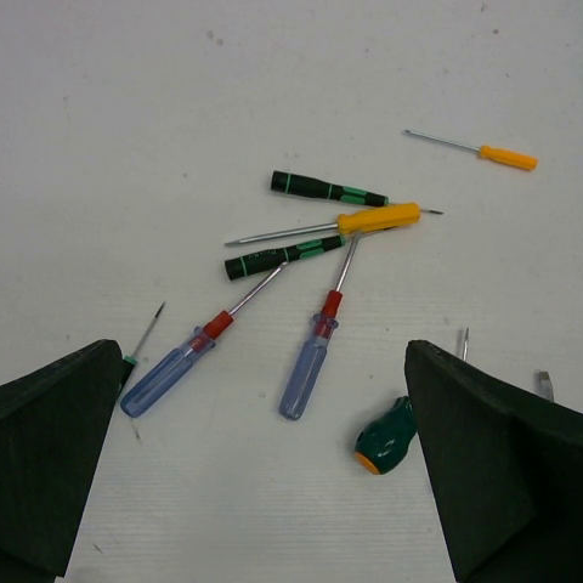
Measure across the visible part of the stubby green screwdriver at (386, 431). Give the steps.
Physical size ≈ 2.9 cm
Edges: (376, 421), (406, 451)
Size in pixels = √((406 - 376)² + (451 - 421)²) = 42 px
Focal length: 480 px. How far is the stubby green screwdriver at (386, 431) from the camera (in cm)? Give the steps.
Distance from the camera = focal length × physical size / size in pixels = 480 × 2.9 / 42 = 33.1 cm
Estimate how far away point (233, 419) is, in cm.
35.4
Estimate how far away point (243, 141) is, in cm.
39.9
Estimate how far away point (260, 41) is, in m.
0.419
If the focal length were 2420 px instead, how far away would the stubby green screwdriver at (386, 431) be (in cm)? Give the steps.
Distance from the camera = focal length × physical size / size in pixels = 2420 × 2.9 / 42 = 167.1 cm
